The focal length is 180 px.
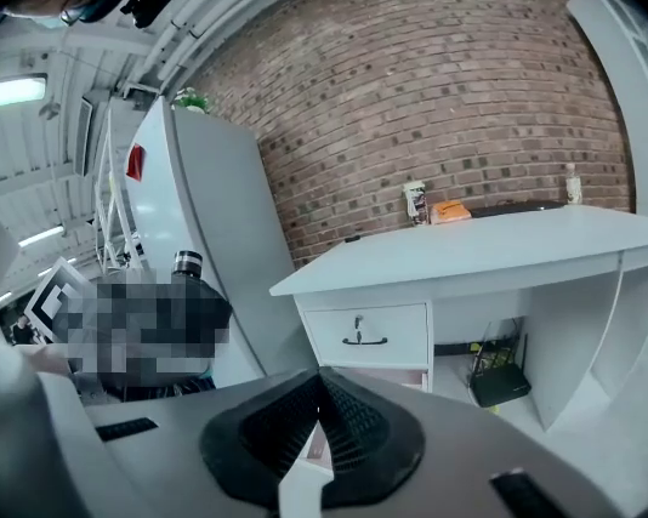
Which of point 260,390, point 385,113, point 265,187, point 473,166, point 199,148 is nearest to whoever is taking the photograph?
point 260,390

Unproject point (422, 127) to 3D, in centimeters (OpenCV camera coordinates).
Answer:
(42.5, -57.6, 66.3)

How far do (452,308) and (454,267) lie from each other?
585 mm

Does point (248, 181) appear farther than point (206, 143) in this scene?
Yes

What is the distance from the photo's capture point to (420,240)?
0.489 meters

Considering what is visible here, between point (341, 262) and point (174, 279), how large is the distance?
38.5cm

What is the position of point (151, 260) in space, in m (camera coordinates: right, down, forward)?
(-0.807, -0.014, 0.668)

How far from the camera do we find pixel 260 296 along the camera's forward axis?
75.0cm

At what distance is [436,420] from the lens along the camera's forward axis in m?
0.044

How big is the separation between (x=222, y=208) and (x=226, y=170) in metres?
0.181

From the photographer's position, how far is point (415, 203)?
2.247 feet

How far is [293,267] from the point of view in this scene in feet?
3.388

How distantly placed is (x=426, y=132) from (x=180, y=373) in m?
1.032

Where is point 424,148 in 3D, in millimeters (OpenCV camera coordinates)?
(430, -486, 689)

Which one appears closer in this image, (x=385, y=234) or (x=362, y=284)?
(x=362, y=284)

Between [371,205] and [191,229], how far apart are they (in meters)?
0.745

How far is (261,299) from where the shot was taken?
29.72 inches

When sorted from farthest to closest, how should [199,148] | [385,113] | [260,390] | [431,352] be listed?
[385,113] > [199,148] > [431,352] > [260,390]

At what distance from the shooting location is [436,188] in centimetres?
71.6

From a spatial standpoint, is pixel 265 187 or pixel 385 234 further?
pixel 265 187

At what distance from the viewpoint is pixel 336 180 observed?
872 mm

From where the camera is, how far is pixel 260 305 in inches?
29.12

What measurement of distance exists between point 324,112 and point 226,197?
0.627m
